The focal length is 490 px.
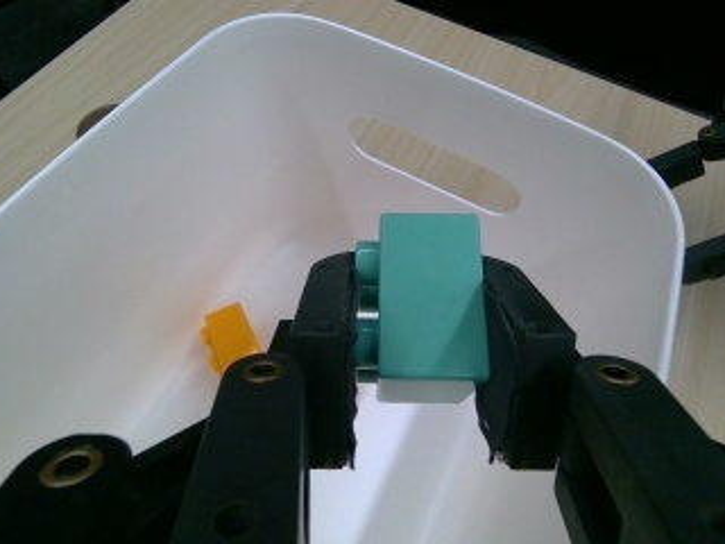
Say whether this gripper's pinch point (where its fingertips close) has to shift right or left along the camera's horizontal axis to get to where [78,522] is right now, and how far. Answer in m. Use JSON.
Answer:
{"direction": "left", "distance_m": 0.041}

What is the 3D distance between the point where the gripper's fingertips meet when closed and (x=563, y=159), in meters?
0.108

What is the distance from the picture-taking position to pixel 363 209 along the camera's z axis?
0.271 metres

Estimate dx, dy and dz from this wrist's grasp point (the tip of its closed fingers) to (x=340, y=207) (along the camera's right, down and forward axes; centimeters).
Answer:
(-2.4, -4.4, 16.5)

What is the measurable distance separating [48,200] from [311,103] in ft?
0.383

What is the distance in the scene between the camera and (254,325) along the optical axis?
28.0 centimetres

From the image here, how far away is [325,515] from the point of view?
237 millimetres

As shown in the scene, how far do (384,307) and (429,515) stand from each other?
0.186 m

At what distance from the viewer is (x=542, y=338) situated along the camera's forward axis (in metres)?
0.074

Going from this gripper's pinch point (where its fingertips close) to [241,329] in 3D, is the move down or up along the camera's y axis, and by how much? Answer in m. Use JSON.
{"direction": "down", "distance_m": 0.021}

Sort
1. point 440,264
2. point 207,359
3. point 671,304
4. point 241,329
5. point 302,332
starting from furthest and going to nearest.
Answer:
point 207,359 > point 241,329 > point 671,304 > point 440,264 > point 302,332

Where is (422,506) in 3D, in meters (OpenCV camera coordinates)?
(0.030, 0.116, 0.242)

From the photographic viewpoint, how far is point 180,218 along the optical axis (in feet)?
0.710

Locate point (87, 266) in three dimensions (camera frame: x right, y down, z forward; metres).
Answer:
(-0.100, -0.002, 0.179)

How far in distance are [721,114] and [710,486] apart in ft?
0.934

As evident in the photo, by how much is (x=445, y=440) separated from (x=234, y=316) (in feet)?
0.417

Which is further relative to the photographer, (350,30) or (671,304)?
(350,30)

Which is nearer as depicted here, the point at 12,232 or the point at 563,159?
the point at 12,232

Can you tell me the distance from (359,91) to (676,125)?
32.7 cm

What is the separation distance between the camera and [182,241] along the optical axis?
22.6 centimetres

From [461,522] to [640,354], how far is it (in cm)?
13.3

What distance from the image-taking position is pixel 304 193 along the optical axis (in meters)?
0.275

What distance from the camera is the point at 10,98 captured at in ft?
1.160

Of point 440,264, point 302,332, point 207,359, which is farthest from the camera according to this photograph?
point 207,359

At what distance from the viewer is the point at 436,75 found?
0.604 feet

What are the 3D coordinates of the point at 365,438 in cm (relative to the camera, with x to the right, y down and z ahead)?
(0.2, 8.7, 25.6)

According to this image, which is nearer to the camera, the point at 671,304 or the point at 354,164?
the point at 671,304
